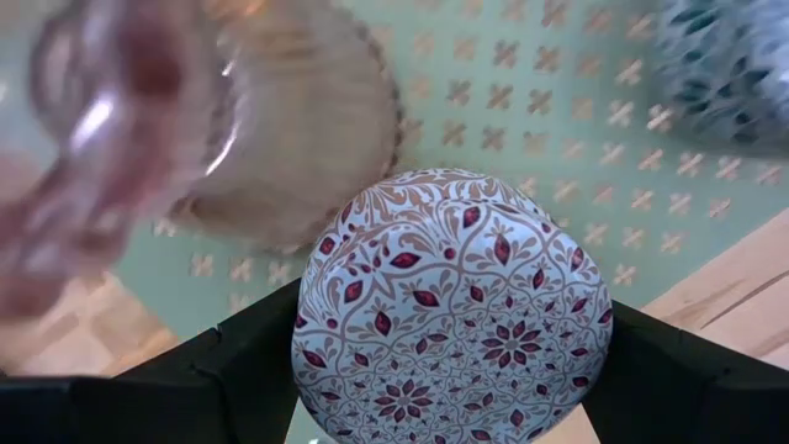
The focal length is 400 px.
Input: To center the blue patterned jar on the gripper's axis, what sideways and vertical motion is required?
Output: 52 mm right, 64 mm up.
Input: Distance of the round flower-patterned jar lid at (x=453, y=332) from the gripper fingertips?
Output: Roughly 38 mm.
